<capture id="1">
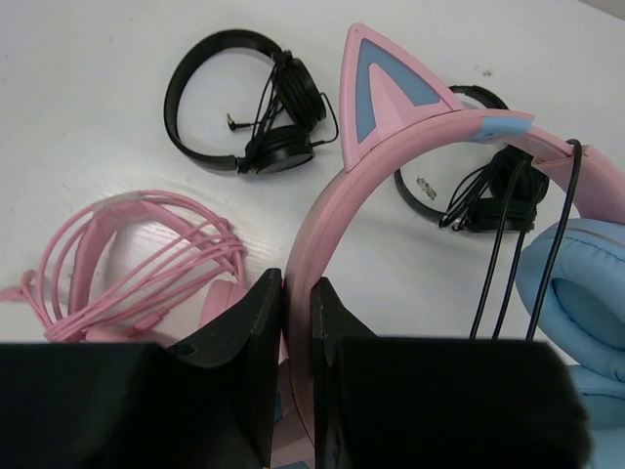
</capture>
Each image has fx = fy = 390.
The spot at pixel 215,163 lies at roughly 38 cm from the camera.
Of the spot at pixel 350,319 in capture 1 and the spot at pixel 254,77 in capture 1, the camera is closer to the spot at pixel 350,319 in capture 1.
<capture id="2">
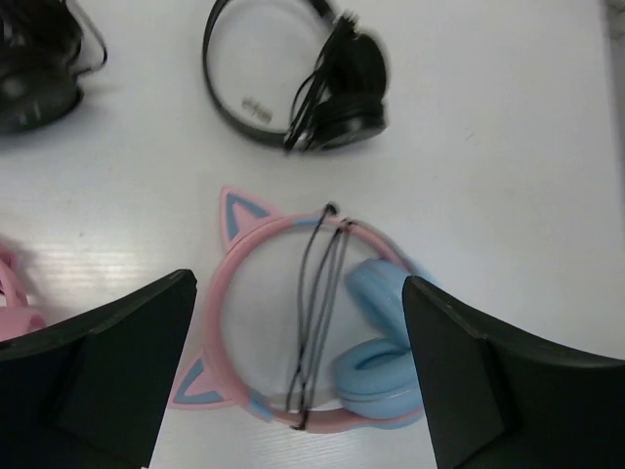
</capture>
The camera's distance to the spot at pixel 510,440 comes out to 7 cm.
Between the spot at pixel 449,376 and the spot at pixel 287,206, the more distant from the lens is the spot at pixel 287,206.
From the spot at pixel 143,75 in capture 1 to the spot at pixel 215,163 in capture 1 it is 14 cm.
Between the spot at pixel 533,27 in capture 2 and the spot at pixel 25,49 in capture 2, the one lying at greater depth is the spot at pixel 533,27 in capture 2.
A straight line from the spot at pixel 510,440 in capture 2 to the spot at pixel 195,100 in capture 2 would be 33 cm long.
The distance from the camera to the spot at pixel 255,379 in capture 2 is 32 cm.
